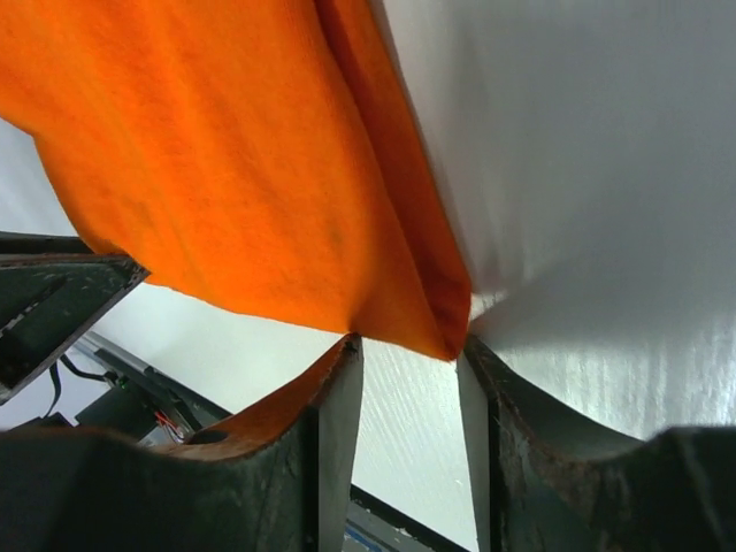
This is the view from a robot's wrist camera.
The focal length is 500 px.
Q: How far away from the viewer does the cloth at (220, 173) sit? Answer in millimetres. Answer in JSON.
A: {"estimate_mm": 159}
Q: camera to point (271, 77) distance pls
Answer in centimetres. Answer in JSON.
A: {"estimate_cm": 12.3}
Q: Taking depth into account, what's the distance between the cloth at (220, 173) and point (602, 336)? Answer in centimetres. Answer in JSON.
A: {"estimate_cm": 12.0}
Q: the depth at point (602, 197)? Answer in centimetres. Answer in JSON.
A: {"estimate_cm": 9.4}
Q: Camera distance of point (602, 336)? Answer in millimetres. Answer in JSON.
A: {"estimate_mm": 114}
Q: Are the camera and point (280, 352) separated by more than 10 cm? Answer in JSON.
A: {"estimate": true}
